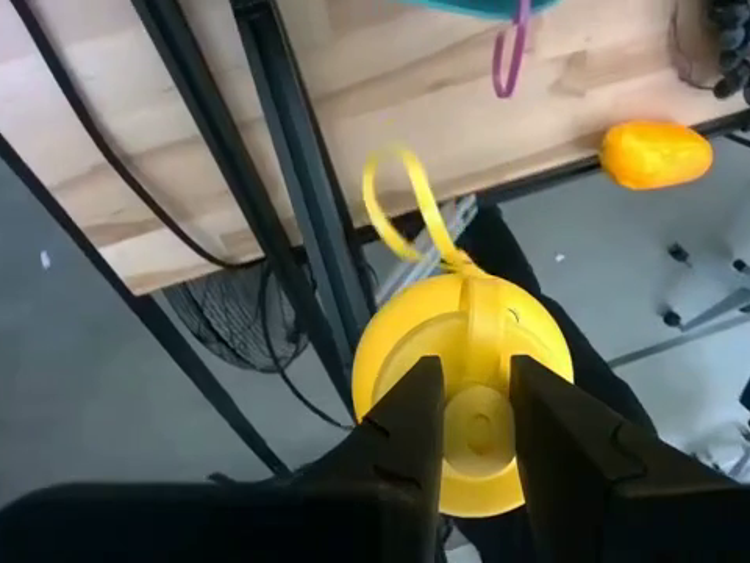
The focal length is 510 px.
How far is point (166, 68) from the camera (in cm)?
30.3
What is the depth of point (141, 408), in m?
1.673
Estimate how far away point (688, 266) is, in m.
1.955
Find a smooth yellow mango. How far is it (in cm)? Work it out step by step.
Position in the image: (655, 154)
Edges: (657, 122), (657, 188)
Apparent span = 188 - 122 = 66 px
True span ≈ 5.4 cm
Depth = focal length * true span / apparent span = 510 * 5.4 / 66 = 41.7 cm
